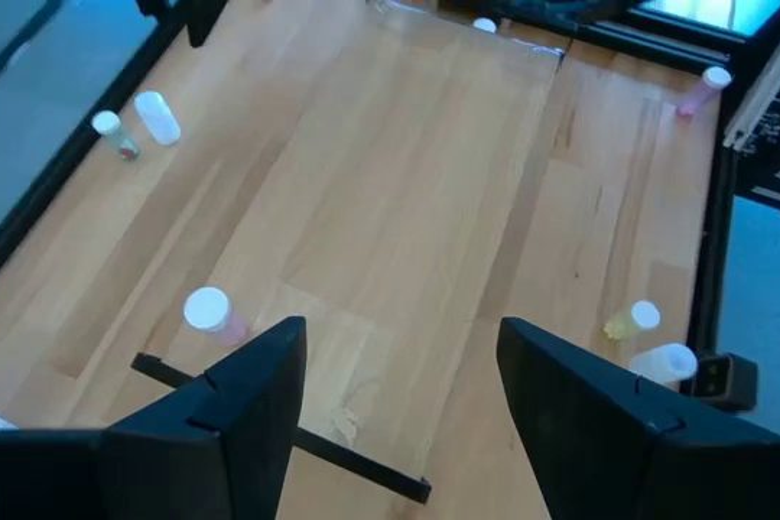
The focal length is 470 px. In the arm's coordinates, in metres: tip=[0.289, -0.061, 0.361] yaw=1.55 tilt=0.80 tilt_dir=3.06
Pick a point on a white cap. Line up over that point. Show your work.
White cap: pixel (207, 308)
Spot straight below the gripper: (354, 439)
Error right in the image ≈ -0.092 m
Error up in the image ≈ 0.068 m
Image right, in the arm's axes = (cos(yaw), sin(yaw)) = (cos(1.55), sin(1.55)) = (0.021, 1.000)
Image up, in the arm's axes = (-sin(yaw), cos(yaw)) = (-1.000, 0.021)
Move = error right × image right + error up × image up = -0.092 × (0.021, 1.000) + 0.068 × (-1.000, 0.021) = (-0.070, -0.091) m
New position = tip + move = (0.289, -0.061) + (-0.070, -0.091) = (0.219, -0.152) m
Length of the move = √((-0.070)² + (-0.091)²) = 0.115 m
Already lined up (within 0.02 m)? 0.115 ≥ 0.02, so no
